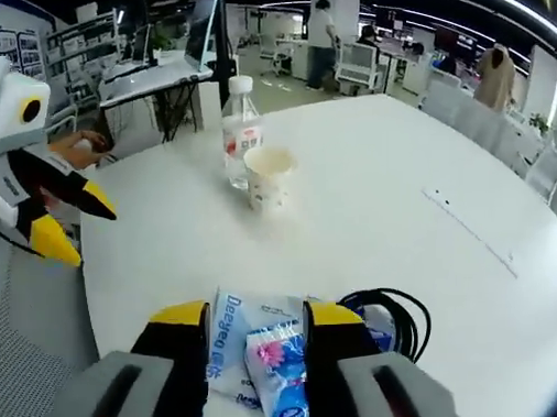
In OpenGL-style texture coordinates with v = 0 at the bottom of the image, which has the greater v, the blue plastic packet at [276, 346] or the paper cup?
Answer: the paper cup
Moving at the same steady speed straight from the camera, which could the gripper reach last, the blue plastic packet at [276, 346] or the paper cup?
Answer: the paper cup
